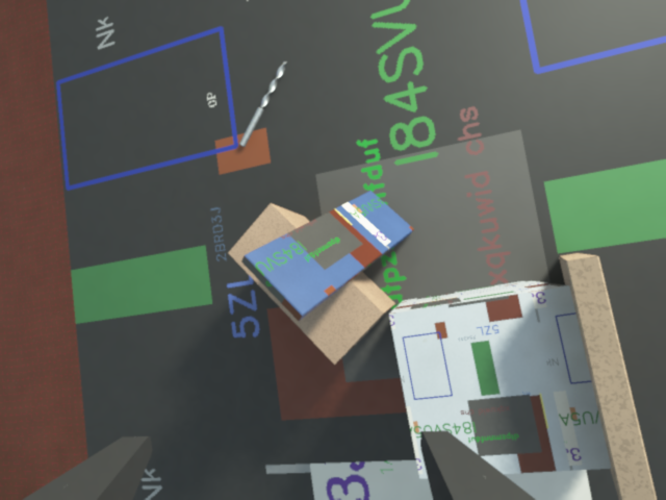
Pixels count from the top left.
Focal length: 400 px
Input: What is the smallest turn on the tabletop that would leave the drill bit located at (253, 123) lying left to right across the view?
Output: 60°
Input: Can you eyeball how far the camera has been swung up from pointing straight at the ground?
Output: 15°
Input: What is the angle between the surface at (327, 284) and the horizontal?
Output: 57°
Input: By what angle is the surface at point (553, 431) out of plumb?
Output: 90°
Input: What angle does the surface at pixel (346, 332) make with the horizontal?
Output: 0°
